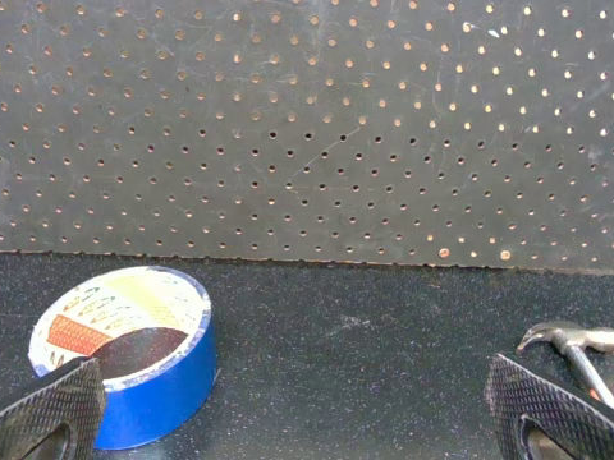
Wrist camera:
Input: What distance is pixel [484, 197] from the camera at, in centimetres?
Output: Roughly 32.7 cm.
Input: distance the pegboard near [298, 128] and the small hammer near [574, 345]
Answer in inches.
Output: Roughly 9.2 in.
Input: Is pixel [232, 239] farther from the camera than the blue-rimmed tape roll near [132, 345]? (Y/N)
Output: Y.
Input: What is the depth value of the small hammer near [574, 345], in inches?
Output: Roughly 10.6 in.
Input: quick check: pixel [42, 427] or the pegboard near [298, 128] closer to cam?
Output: Pixel [42, 427].
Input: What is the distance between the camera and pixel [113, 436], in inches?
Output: Roughly 8.1 in.
